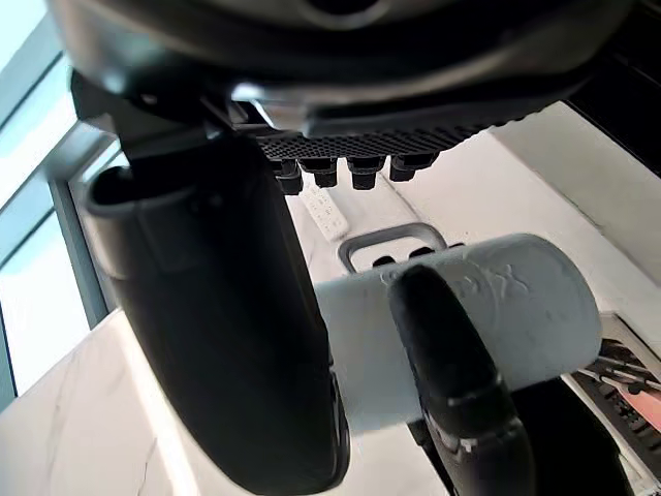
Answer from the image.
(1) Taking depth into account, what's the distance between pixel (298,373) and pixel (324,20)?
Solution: approx. 0.060 meters
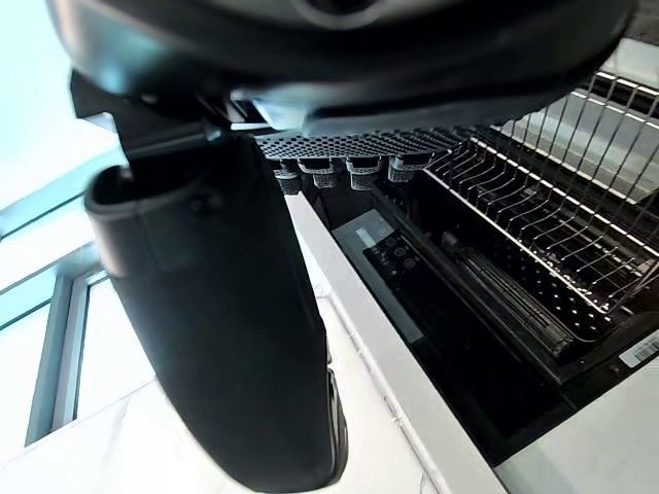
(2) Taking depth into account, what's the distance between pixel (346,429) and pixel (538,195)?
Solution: approx. 0.492 meters
